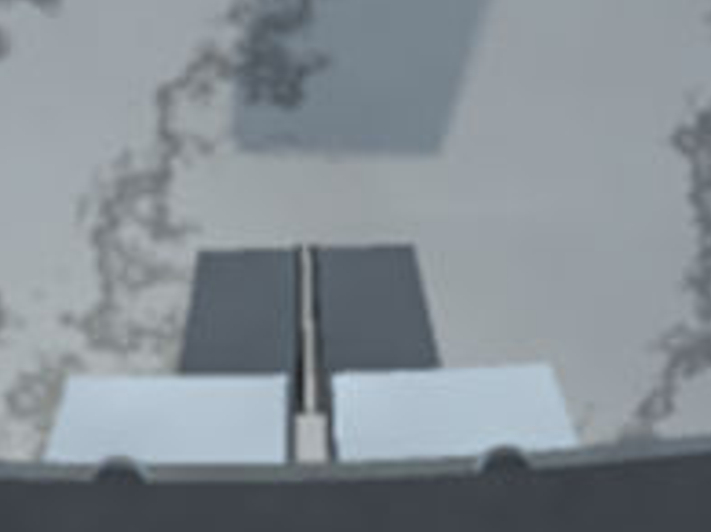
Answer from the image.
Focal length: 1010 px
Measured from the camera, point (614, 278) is 6.3in away.
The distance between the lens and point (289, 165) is 5.8in.
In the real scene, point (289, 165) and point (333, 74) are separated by 0.6in, point to point.
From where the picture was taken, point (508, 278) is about 6.2in away.
